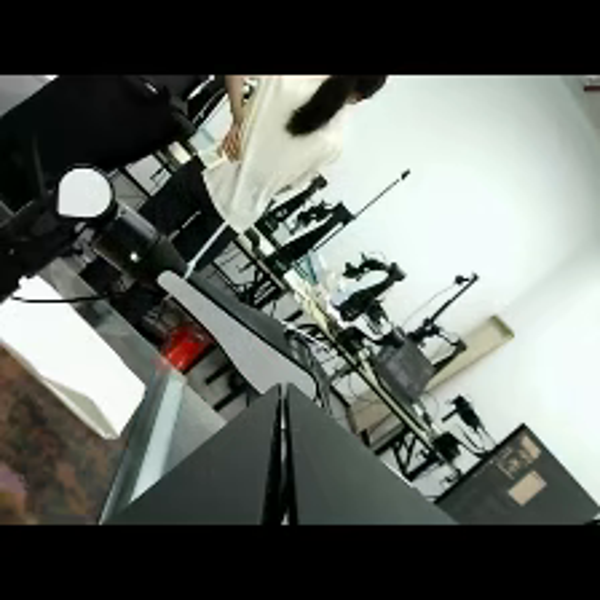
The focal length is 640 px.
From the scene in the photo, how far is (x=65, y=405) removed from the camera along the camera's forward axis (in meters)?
0.902

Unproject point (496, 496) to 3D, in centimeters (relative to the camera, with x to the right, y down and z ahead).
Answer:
(58.9, 50.8, 174.5)

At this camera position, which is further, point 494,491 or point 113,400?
point 494,491

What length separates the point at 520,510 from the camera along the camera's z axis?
1.816 metres

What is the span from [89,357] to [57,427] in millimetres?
175

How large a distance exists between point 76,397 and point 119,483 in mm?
136

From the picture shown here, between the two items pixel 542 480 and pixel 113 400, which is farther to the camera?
pixel 542 480

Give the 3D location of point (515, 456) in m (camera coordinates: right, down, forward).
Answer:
(0.622, 0.387, 1.695)

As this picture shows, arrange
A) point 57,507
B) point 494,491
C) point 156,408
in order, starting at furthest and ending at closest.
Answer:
point 494,491
point 156,408
point 57,507

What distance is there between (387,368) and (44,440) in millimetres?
2511

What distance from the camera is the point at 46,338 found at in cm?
95.2

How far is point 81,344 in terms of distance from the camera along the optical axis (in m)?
1.022

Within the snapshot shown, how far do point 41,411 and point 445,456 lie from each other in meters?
2.828

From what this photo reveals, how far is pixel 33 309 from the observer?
3.208 feet

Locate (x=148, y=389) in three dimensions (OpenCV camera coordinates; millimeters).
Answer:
(-237, 144, 1165)

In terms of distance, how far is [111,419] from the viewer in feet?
3.073

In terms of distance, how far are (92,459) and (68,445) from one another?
43mm

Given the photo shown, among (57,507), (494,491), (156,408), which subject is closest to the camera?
(57,507)

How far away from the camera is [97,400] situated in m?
0.943

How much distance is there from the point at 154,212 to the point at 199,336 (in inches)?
23.28

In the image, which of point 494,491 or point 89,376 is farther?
point 494,491

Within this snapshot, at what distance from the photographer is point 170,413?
3.759 feet

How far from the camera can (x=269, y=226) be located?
130.67 inches
